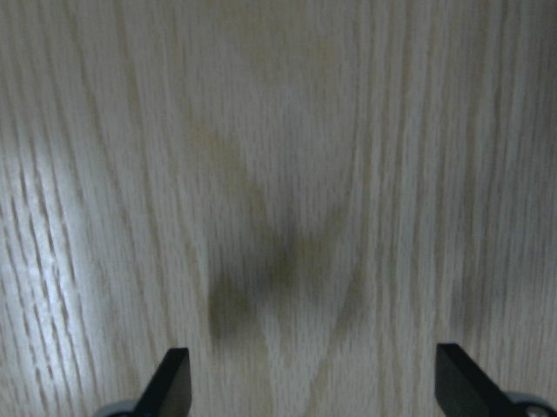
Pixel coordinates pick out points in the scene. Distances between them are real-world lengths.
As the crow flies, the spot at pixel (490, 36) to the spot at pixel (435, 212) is 7.6 cm.
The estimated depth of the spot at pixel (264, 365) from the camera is 19.0 cm.
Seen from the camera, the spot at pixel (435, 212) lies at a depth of 18.1 cm.
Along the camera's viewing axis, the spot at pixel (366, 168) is 17.5 cm out.
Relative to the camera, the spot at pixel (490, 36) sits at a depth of 16.6 cm.
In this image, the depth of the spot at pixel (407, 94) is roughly 17.0 cm.
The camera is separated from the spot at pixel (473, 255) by 18.5 cm.
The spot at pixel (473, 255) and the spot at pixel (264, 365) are 11.0 cm apart.
